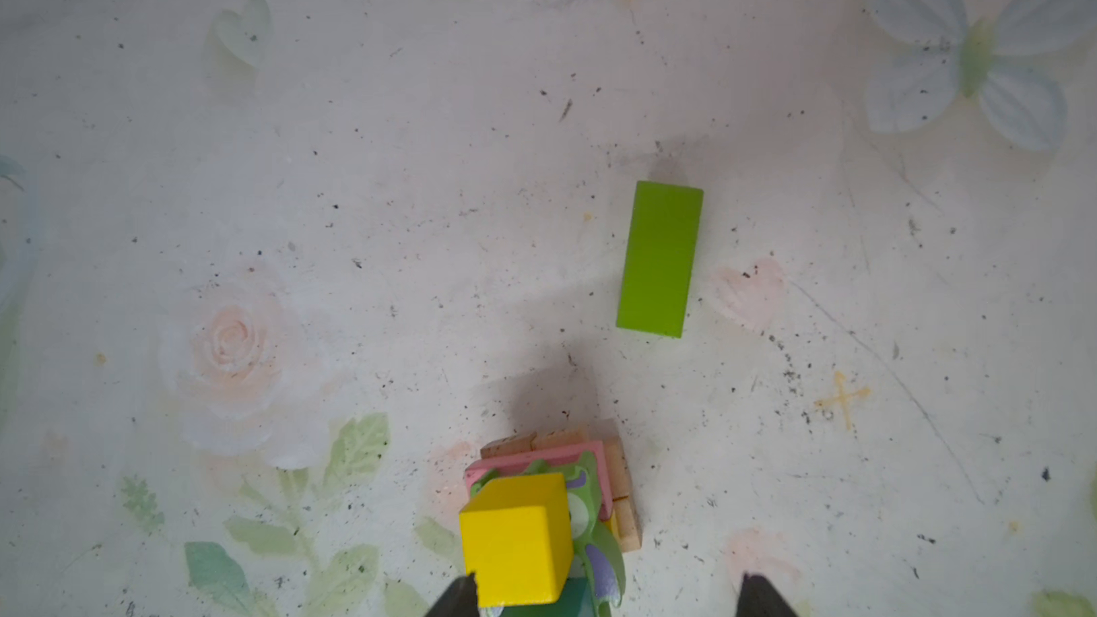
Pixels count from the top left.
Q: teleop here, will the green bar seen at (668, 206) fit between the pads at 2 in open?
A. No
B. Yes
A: B
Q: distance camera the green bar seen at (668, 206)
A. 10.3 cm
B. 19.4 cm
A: B
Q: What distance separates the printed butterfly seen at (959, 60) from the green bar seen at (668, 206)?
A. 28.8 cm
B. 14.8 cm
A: B
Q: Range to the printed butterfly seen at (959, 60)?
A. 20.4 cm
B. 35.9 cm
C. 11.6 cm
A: A
